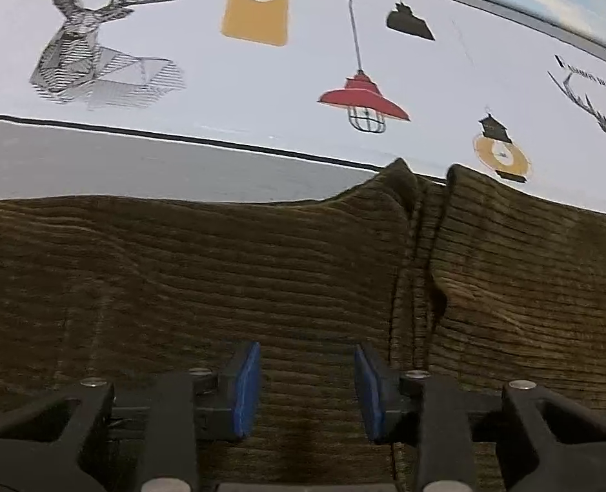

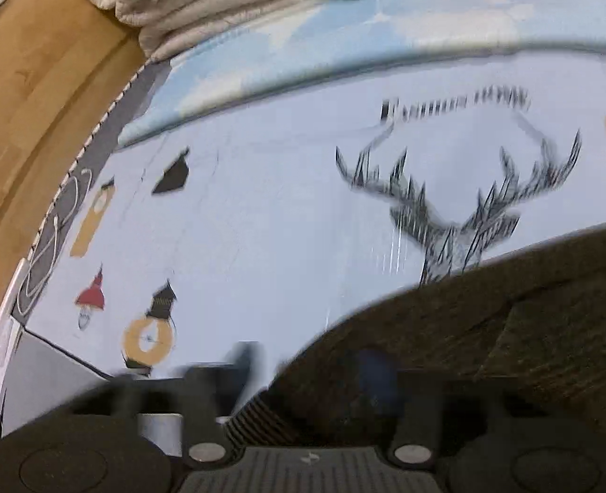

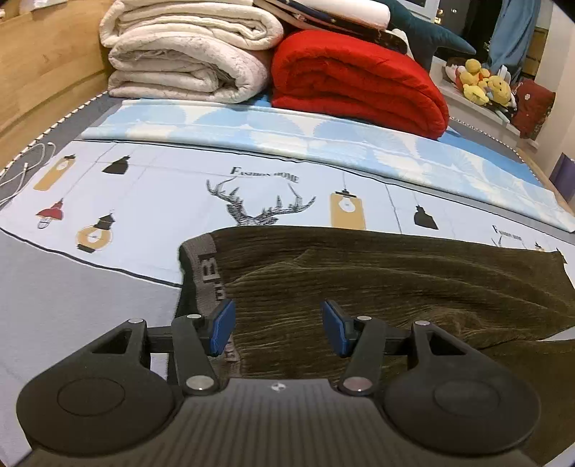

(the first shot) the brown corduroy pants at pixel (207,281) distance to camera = 25 centimetres.
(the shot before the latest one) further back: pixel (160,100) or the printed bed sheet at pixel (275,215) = Pixel (160,100).
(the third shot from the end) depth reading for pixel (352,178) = 35 centimetres.
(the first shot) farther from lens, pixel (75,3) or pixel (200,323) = Pixel (75,3).
